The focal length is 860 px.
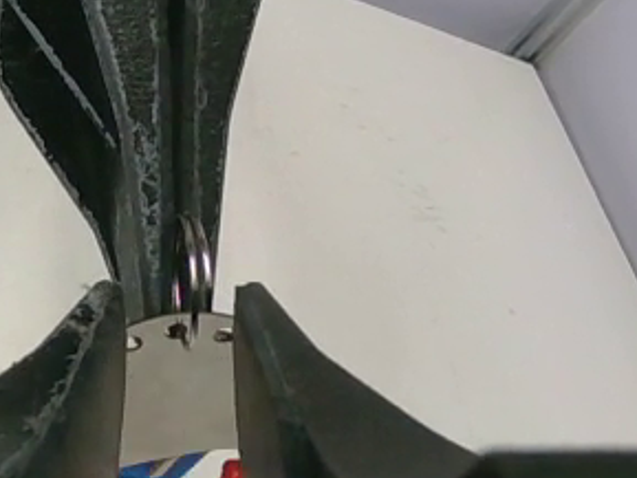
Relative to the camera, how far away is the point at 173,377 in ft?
0.513

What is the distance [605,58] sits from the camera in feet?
3.050

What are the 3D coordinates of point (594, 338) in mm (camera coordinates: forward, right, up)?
(722, 215, -78)

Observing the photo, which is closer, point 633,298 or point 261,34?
point 261,34

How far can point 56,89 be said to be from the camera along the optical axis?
0.596ft

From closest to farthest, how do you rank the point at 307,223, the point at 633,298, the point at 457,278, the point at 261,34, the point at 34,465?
the point at 34,465, the point at 307,223, the point at 457,278, the point at 261,34, the point at 633,298

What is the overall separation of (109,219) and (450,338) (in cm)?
48.3

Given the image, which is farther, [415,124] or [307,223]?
[415,124]

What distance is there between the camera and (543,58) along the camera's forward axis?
1000 mm

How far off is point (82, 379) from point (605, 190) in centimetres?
85.7

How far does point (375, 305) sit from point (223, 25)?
0.462 meters

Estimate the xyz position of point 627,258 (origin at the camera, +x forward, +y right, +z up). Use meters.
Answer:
(0.829, 0.277, -0.017)

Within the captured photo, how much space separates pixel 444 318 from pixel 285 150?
0.168 metres

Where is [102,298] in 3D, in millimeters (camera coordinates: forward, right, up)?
(131, -34, -9)

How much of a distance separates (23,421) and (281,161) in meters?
0.561

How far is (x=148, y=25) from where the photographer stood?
14.5 cm

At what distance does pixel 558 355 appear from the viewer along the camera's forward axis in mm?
682

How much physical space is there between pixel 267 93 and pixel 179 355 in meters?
0.544

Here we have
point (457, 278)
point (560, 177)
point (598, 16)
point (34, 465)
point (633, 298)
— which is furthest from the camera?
point (598, 16)

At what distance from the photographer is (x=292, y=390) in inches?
3.82

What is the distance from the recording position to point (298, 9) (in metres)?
0.786

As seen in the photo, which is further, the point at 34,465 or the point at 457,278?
the point at 457,278

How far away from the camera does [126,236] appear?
6.18 inches
